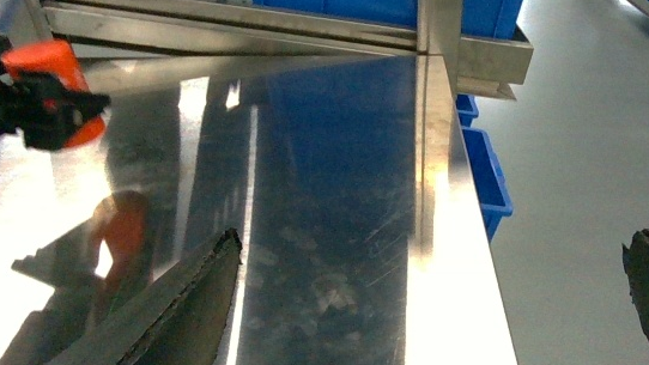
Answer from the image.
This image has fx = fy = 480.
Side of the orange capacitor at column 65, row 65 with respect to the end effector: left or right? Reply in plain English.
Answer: The lateral correction needed for the orange capacitor at column 65, row 65 is to the left.
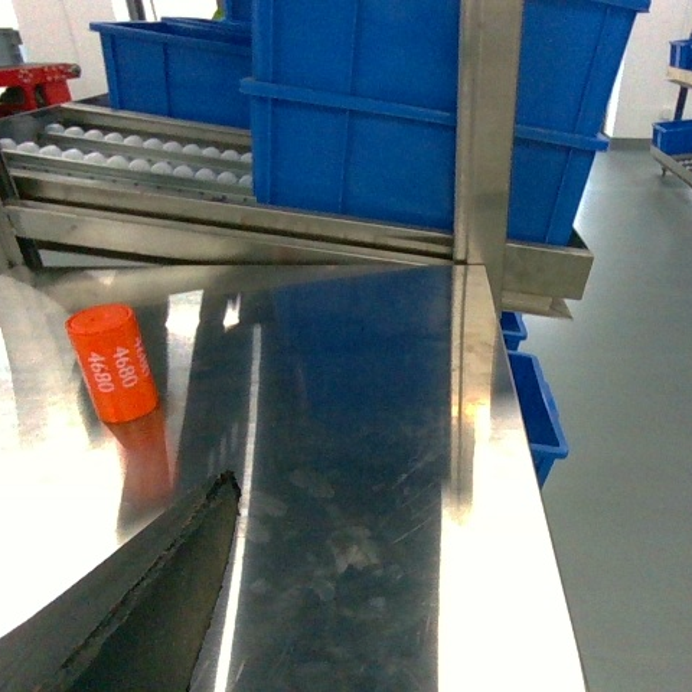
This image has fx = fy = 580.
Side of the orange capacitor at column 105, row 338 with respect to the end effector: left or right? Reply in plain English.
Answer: The lateral correction needed for the orange capacitor at column 105, row 338 is to the left.
